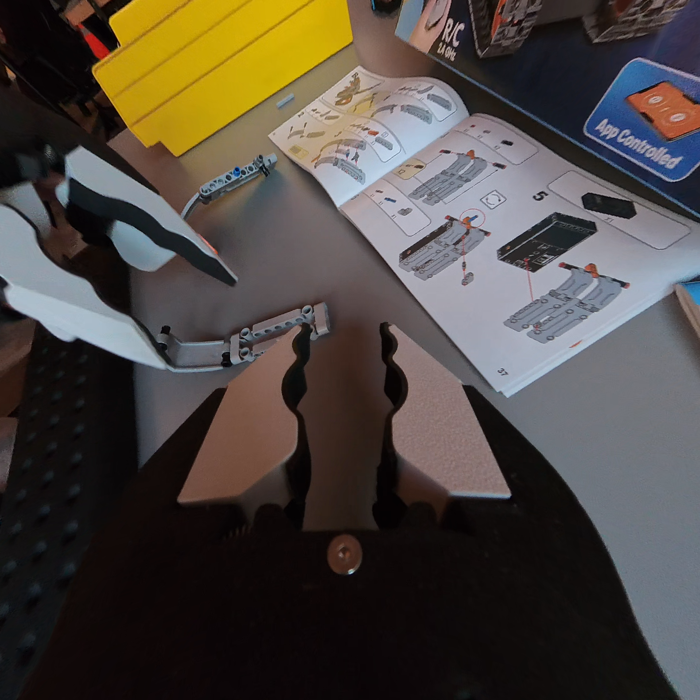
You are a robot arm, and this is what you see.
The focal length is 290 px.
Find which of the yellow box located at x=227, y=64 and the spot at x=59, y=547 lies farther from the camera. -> the yellow box located at x=227, y=64
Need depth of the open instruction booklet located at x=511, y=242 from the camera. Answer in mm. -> 170 millimetres
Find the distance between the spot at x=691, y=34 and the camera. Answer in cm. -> 10.8 centimetres
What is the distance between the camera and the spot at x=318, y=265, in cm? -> 22.0 centimetres
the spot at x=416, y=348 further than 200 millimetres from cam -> no
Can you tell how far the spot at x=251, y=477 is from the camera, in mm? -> 67 millimetres
